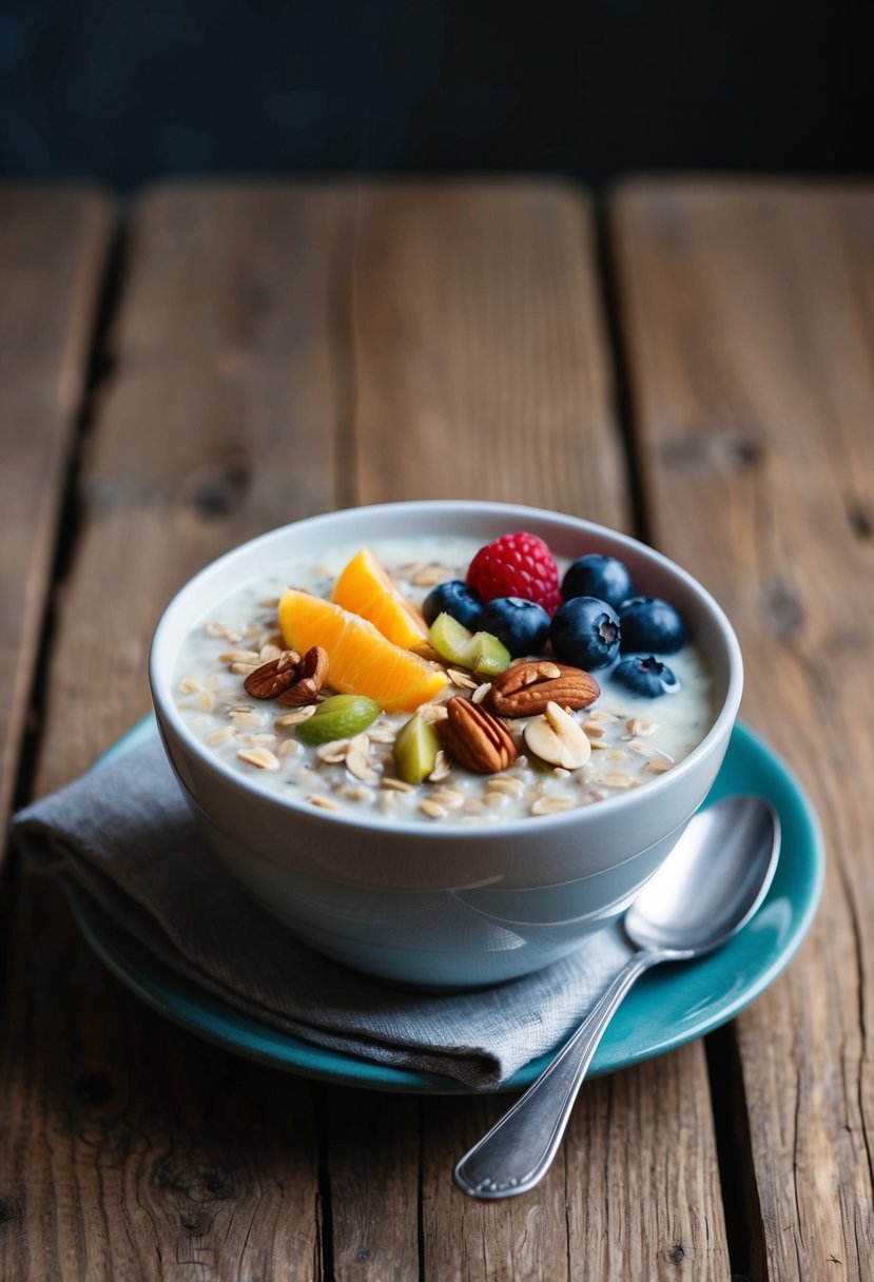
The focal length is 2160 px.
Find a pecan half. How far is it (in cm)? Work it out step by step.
Location: (541, 688)
Endpoints: (486, 695), (598, 683)
Apparent size = √((598 - 486)² + (695 - 683)²) = 113 px
Physical size ≈ 2.6 cm
Depth = focal length × physical size / apparent size = 2160 × 2.6 / 113 = 49.7 cm
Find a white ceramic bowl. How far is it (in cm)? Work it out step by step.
Location: (438, 866)
Endpoints: (180, 778), (699, 799)
Apparent size = √((699 - 180)² + (799 - 778)²) = 519 px
Physical size ≈ 11.5 cm
Depth = focal length × physical size / apparent size = 2160 × 11.5 / 519 = 47.9 cm
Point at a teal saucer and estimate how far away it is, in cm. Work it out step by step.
Location: (637, 1015)
Endpoints: (150, 1005), (812, 918)
Apparent size = √((812 - 150)² + (1005 - 918)²) = 668 px
Physical size ≈ 15.5 cm
Depth = focal length × physical size / apparent size = 2160 × 15.5 / 668 = 50.1 cm
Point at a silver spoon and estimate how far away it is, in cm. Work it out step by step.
Location: (661, 935)
Endpoints: (477, 1197), (765, 804)
Apparent size = √((765 - 477)² + (1197 - 804)²) = 487 px
Physical size ≈ 11.7 cm
Depth = focal length × physical size / apparent size = 2160 × 11.7 / 487 = 51.9 cm
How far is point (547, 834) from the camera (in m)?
0.457
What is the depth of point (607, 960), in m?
0.513
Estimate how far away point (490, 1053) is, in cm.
47.2
